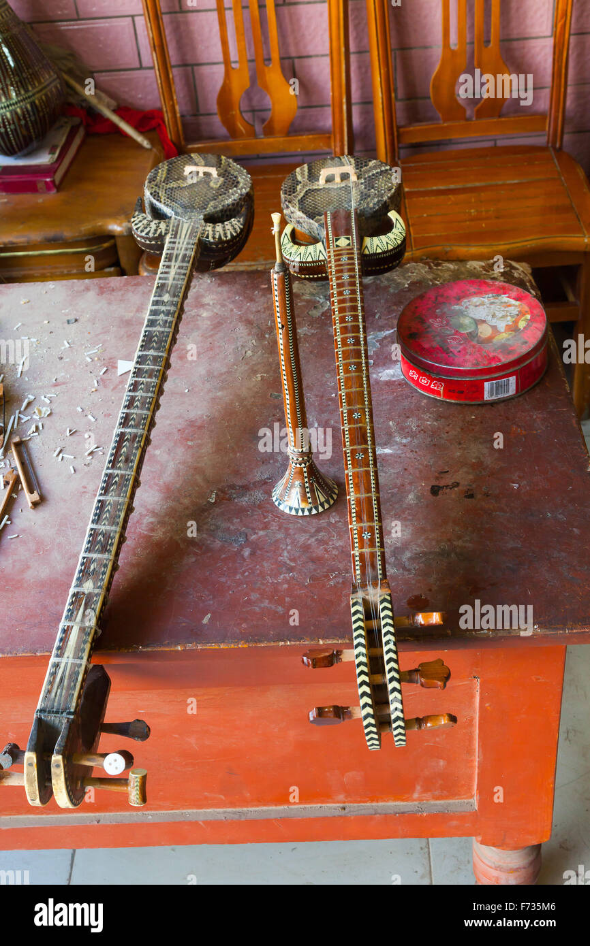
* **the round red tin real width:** 0.20 m
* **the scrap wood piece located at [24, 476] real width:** 0.02 m
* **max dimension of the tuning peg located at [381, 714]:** 0.16 m
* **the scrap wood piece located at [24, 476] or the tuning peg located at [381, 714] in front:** the tuning peg
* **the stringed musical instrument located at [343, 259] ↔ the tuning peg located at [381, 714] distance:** 0.67 m
